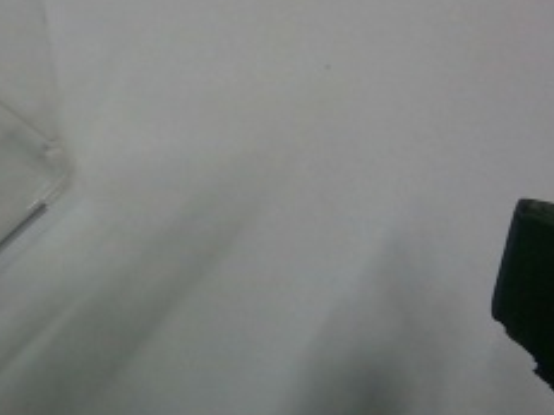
* **lens-to-spot at pixel (x=473, y=296) distance:** 13.7 cm
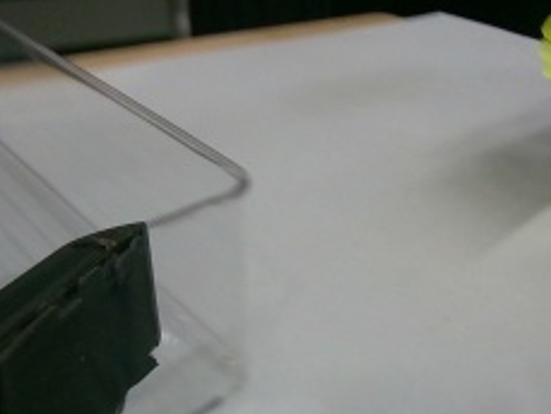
* **lens-to-spot at pixel (x=342, y=68) distance:** 47.8 cm
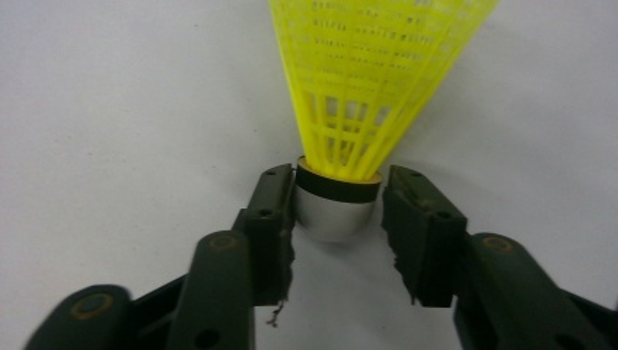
* **lens-to-spot at pixel (x=236, y=28) distance:** 11.3 cm
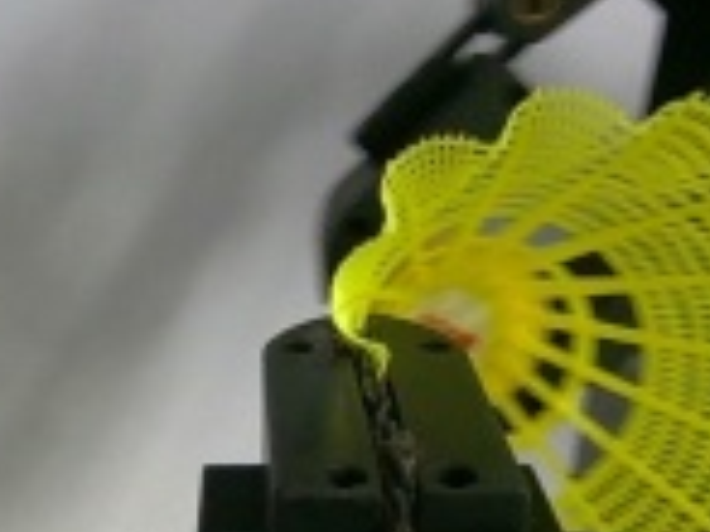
* **lens-to-spot at pixel (x=89, y=505) distance:** 22.7 cm
